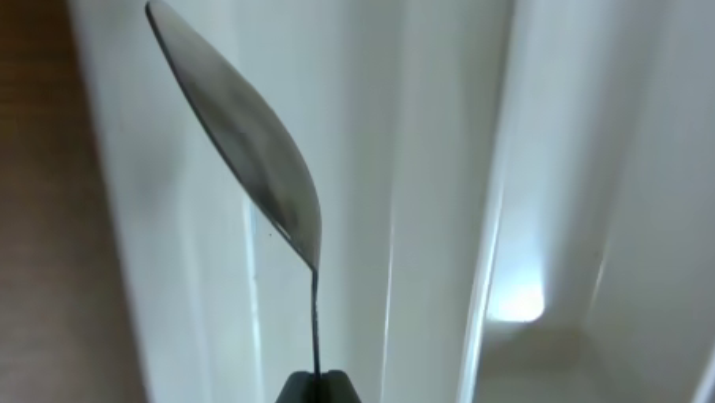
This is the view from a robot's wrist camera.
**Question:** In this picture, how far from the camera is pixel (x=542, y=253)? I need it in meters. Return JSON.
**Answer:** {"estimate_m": 0.200}

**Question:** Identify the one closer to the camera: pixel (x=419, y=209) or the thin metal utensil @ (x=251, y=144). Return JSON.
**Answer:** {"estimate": "thin metal utensil @ (x=251, y=144)"}

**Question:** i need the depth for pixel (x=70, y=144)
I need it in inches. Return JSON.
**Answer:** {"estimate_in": 6.2}

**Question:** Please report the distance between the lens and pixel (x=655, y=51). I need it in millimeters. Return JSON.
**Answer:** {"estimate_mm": 164}

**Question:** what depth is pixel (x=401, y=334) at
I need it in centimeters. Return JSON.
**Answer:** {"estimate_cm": 20.4}

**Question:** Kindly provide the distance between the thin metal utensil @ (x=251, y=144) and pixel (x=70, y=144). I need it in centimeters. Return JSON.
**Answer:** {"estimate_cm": 10.5}

